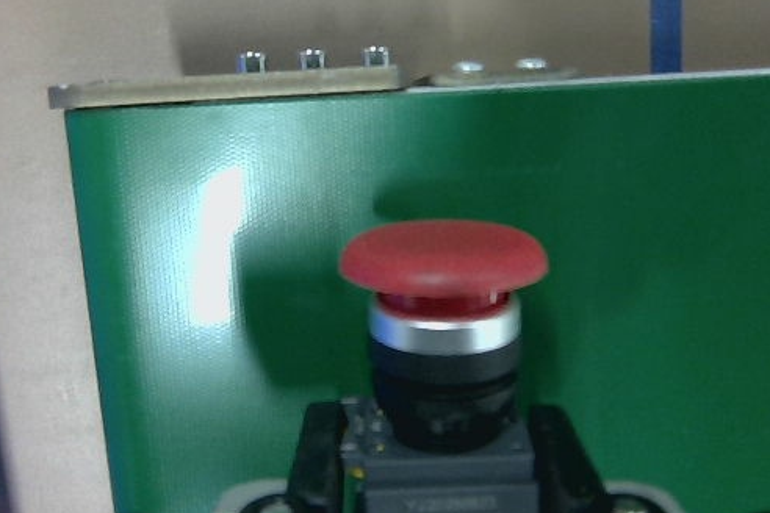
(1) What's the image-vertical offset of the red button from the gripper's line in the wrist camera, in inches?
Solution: up by 2 inches
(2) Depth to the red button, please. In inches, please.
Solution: about 6 inches
